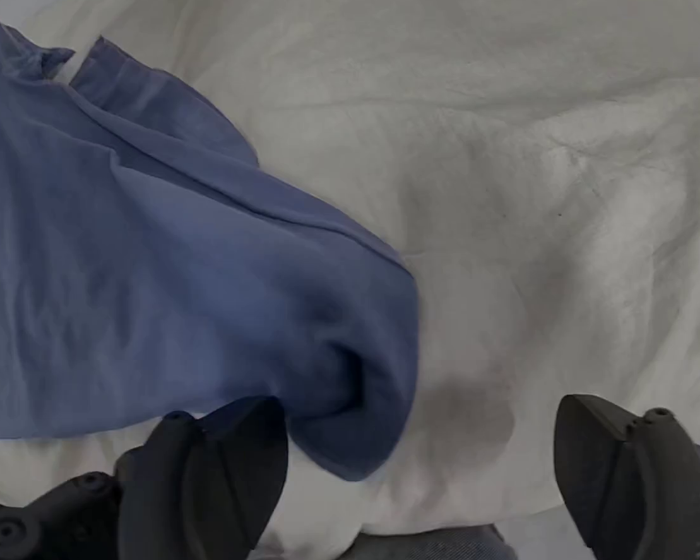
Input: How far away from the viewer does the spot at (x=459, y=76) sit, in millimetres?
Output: 155 millimetres
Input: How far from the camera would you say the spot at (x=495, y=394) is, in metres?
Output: 0.113 metres
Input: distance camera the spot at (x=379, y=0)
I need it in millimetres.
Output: 187 millimetres
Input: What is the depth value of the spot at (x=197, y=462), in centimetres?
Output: 9.6 centimetres
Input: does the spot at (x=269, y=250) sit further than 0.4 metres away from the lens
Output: no
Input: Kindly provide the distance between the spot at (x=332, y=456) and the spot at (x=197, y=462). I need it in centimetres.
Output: 5.0 centimetres
